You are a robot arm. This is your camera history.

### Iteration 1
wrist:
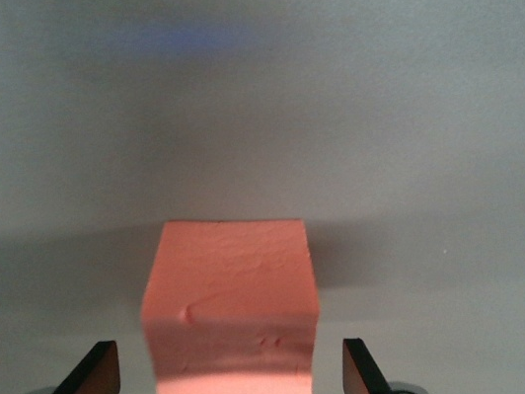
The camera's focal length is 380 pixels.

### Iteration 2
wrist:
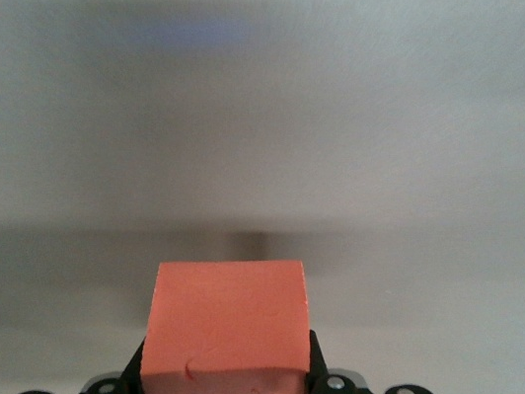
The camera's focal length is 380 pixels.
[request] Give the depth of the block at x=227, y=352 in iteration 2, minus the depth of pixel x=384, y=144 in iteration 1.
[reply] -4.0 centimeters
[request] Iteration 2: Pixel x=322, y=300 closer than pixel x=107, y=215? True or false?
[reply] False
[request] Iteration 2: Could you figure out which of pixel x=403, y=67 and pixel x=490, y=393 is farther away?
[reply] Pixel x=490, y=393
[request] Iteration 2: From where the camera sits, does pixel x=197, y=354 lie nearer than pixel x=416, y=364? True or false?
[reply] True
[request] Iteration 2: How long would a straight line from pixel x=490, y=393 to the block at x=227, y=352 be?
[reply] 23.5 centimeters
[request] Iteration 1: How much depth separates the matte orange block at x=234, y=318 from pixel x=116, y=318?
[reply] 7.3 centimeters
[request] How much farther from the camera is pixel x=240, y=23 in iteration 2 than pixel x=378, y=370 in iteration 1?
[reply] 2.1 centimeters
